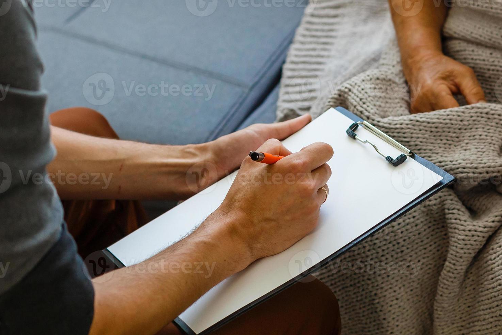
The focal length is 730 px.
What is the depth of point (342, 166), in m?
1.10
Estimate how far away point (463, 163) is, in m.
1.14
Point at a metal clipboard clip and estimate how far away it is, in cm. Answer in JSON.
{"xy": [382, 137], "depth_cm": 112.6}
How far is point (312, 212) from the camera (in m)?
1.01
